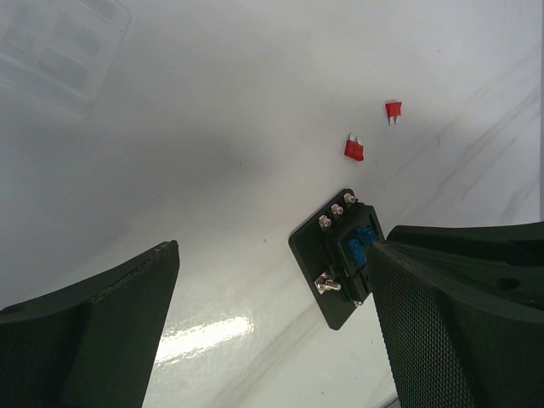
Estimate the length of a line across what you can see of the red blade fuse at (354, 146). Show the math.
Real size ~ 1.9 cm
Opposite edges: (354, 136), (354, 159)
Apparent size = 159 - 136 = 23 px
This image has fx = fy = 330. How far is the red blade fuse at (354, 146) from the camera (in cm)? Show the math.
Distance from the camera = focal length * real size / apparent size = 330 * 1.9 / 23 = 27.3 cm
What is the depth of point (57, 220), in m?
0.144
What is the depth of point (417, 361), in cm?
9.9
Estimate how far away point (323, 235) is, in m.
0.237
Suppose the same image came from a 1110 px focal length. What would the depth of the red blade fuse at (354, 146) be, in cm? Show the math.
Distance from the camera = focal length * real size / apparent size = 1110 * 1.9 / 23 = 91.7 cm
